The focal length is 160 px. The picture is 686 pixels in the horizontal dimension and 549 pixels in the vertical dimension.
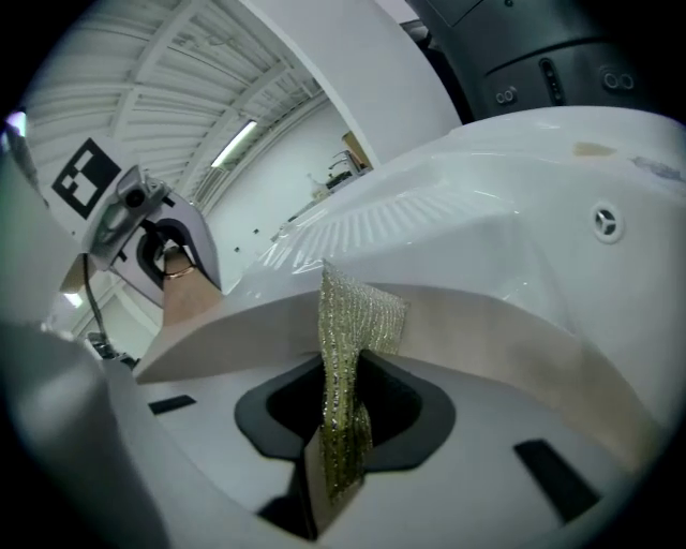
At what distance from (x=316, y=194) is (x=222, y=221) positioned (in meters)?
4.691

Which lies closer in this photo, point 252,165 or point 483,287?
point 483,287

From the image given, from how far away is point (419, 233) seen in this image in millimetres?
162

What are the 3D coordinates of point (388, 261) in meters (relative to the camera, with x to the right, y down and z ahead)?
(0.042, -0.011, 0.157)

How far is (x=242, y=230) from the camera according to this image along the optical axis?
4.146m

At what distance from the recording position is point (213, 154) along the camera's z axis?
7.052 ft

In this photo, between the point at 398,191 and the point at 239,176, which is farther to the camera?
the point at 239,176

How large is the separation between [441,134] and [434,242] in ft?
1.169

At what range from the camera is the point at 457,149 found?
19.8cm

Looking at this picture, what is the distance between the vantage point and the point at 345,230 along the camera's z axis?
246mm

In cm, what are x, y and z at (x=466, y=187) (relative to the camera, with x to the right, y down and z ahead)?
(17.0, -12.0, 18.3)

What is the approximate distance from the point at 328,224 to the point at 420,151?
242mm

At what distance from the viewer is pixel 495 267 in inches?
4.68

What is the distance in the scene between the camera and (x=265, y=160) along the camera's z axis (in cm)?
310.0

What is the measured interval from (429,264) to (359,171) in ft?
2.799

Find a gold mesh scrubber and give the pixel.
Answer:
(349, 317)

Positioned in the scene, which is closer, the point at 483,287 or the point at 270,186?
the point at 483,287

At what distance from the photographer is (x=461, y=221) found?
14.4 cm
